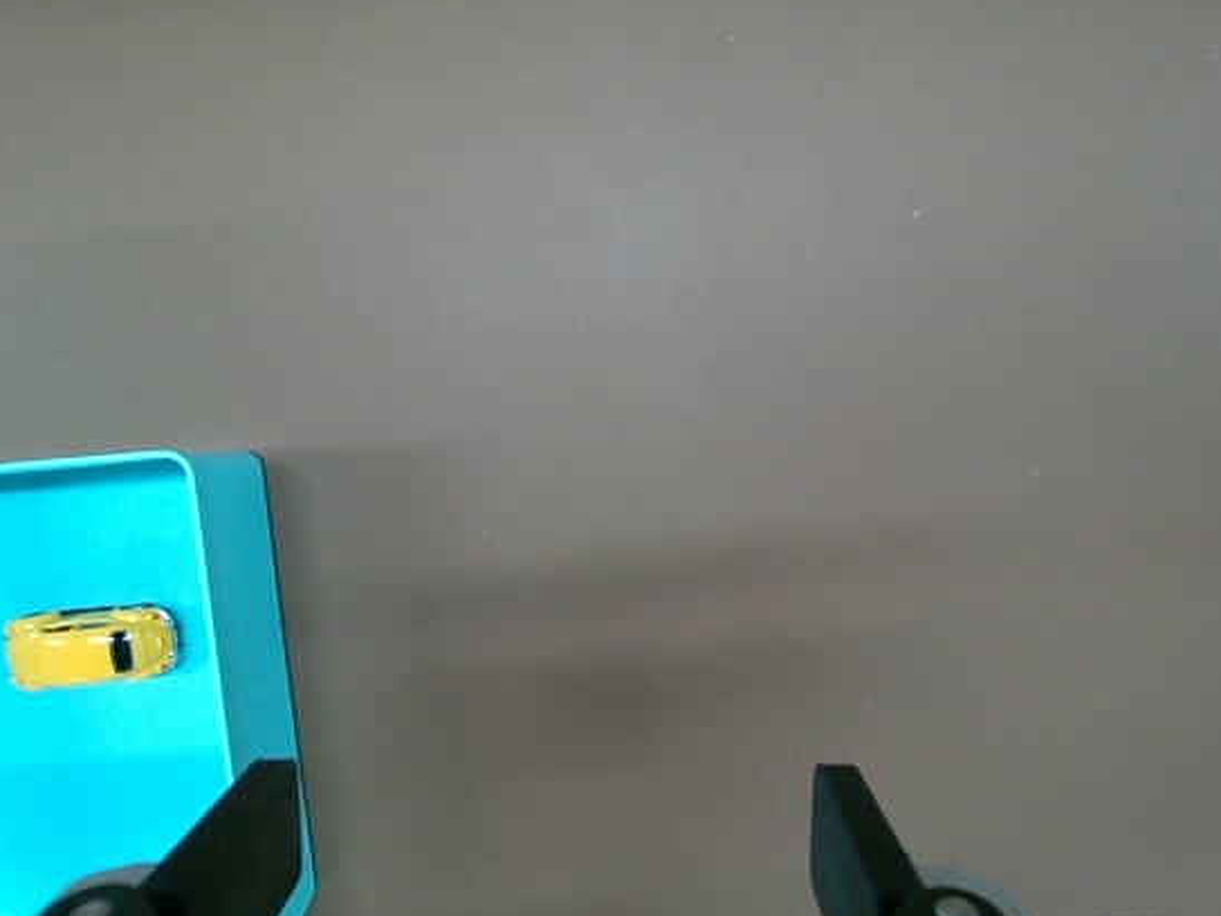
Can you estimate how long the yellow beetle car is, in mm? Approx. 106 mm.
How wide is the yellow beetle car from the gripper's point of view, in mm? Approx. 46 mm.
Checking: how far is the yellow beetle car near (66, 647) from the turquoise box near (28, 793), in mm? Approx. 128 mm.
